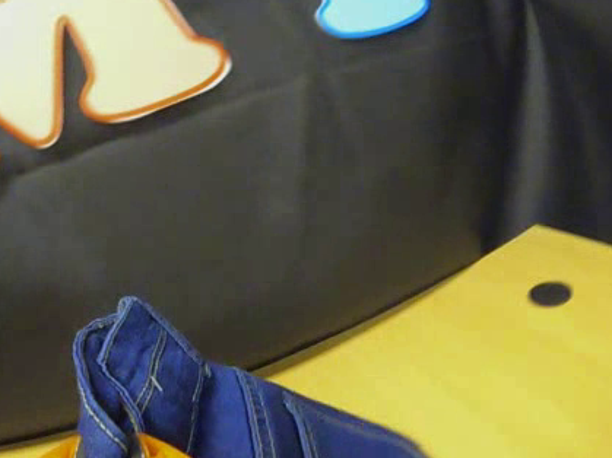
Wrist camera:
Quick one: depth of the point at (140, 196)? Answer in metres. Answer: 0.453 metres
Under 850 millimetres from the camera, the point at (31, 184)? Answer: yes
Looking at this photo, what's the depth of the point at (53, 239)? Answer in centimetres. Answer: 42.3 centimetres
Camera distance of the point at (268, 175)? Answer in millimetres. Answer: 511 millimetres
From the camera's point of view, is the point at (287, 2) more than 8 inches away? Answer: yes
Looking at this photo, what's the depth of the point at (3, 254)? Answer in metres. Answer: 0.403 metres
